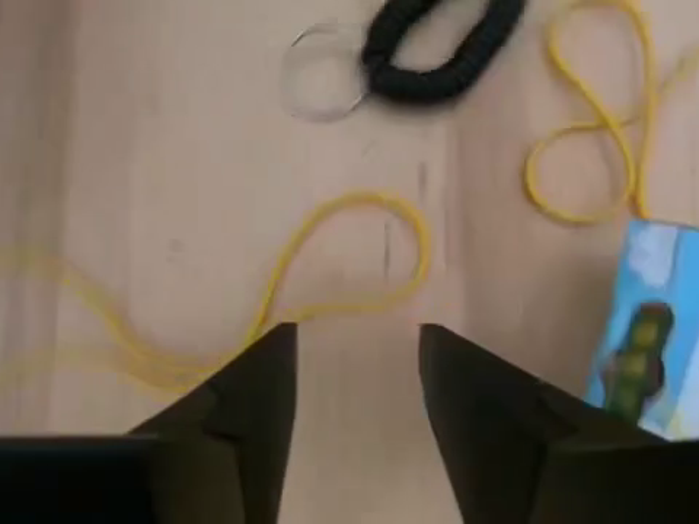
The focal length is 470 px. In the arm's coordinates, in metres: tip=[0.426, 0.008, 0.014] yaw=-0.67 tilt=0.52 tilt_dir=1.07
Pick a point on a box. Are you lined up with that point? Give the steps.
Box: at (688, 357)
Going straight down, the gripper lands at: (363, 347)
Gap right in the picture ≈ 0.070 m
Gap up in the picture ≈ -0.002 m
Picture right, in the arm's axes = (cos(yaw), sin(yaw)) = (cos(-0.67), sin(-0.67)) = (0.784, -0.621)
Picture up, in the arm's axes = (-sin(yaw), cos(yaw)) = (0.621, 0.784)
Move = gap right · picture right + gap up · picture up = 0.070 · (0.784, -0.621) + (-0.002) · (0.621, 0.784) = (0.054, -0.045) m
Target = tip + move = (0.426, 0.008) + (0.054, -0.045) = (0.480, -0.037) m
Distance to move = √(0.054² + (-0.045)²) = 0.070 m
Lined up (within 0.02 m)? 0.070 ≥ 0.02, so no
